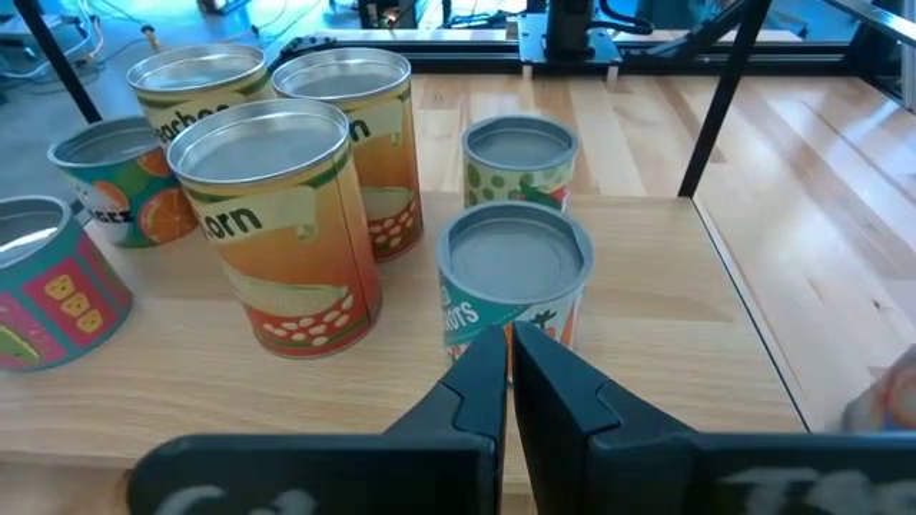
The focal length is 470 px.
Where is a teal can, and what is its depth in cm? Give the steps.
Position in the image: (514, 272)
Endpoints: (440, 285), (593, 269)
Apparent span = √((593 - 440)² + (285 - 269)²) = 154 px
Actual span ≈ 6.0 cm
Depth = focal length · actual span / apparent span = 470 · 6.0 / 154 = 18.3 cm
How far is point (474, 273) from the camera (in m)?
0.19
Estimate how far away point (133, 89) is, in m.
0.22
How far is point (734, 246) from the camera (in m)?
0.34
